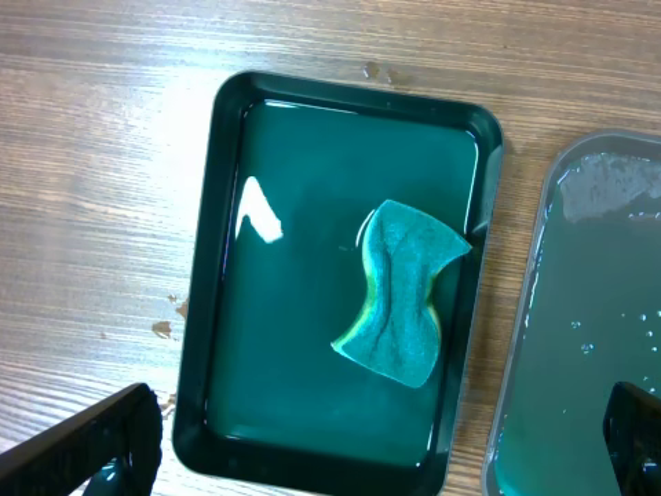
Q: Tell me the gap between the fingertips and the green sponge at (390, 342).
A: It measures 0.208 m.
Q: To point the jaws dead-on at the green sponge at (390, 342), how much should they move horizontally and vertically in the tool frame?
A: It's 0.005 m right and 0.117 m down.
